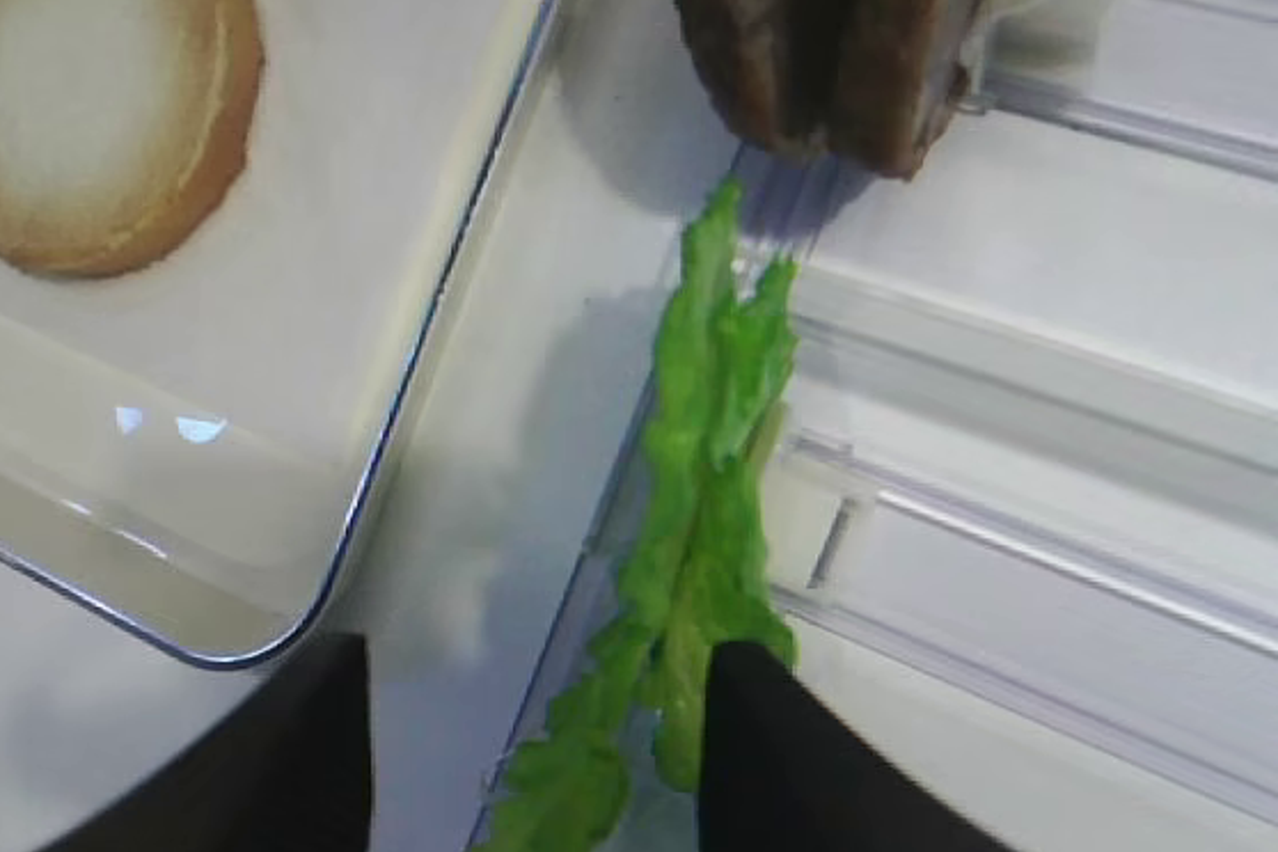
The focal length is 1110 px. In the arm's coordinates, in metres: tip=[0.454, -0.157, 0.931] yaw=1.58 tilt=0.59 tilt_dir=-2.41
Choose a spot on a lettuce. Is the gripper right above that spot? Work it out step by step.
Lettuce: at (695, 550)
Going straight down, the gripper lands at: (777, 618)
Gap right in the picture ≈ 0.008 m (measured parallel to the ground, though from here the point appears left of the landing spot)
Gap up in the picture ≈ 0.016 m
Picture right, in the arm's axes = (cos(yaw), sin(yaw)) = (cos(1.58), sin(1.58)) = (-0.009, 1.000)
Picture up, in the arm's axes = (-sin(yaw), cos(yaw)) = (-1.000, -0.009)
Move = gap right · picture right + gap up · picture up = 0.008 · (-0.009, 1.000) + 0.016 · (-1.000, -0.009) = (-0.016, 0.008) m
Target = tip + move = (0.454, -0.157) + (-0.016, 0.008) = (0.438, -0.149) m
Distance to move = √((-0.016)² + 0.008²) = 0.018 m
Lined up (within 0.02 m)? 0.018 < 0.02, so yes
